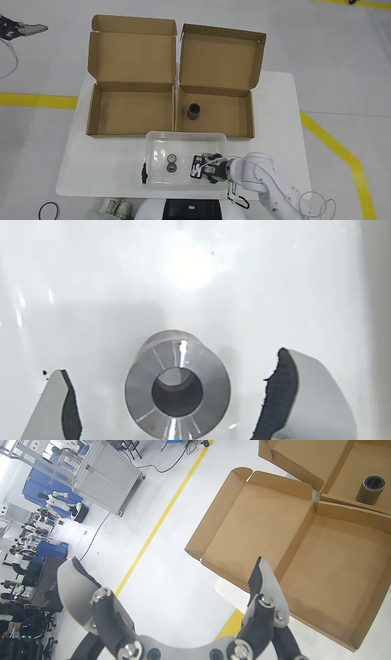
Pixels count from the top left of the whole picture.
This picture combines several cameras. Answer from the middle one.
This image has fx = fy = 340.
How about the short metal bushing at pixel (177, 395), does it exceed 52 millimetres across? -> no
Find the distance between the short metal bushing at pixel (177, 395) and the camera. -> roughly 0.122 metres
